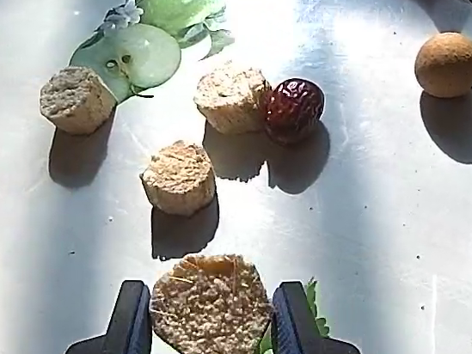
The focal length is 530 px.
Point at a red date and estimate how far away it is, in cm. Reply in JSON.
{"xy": [294, 109], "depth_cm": 19.6}
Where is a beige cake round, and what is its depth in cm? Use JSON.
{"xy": [211, 308], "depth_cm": 11.3}
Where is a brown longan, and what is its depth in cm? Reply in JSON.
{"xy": [449, 64], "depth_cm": 18.6}
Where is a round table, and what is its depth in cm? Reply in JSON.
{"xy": [370, 242], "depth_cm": 18.0}
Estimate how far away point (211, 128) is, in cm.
22.2
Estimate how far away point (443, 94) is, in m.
0.195
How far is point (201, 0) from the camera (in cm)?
26.9
